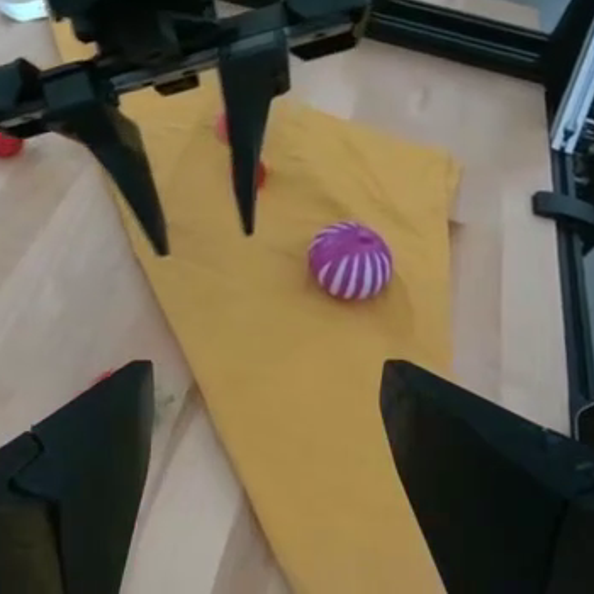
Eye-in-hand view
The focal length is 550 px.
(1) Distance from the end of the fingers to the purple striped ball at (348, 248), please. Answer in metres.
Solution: ~0.259 metres
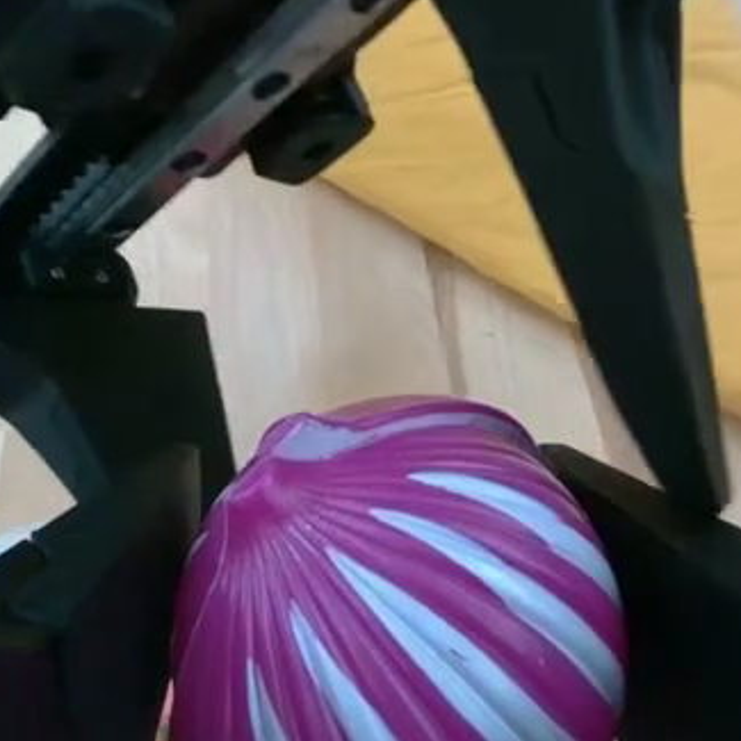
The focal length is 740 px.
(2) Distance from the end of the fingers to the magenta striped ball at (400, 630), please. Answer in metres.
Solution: ~0.039 metres
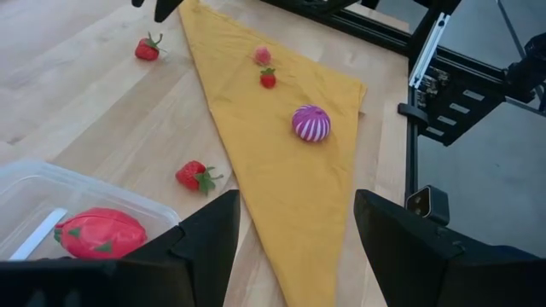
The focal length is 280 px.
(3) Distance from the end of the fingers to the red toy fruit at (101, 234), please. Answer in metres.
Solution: ~0.204 metres
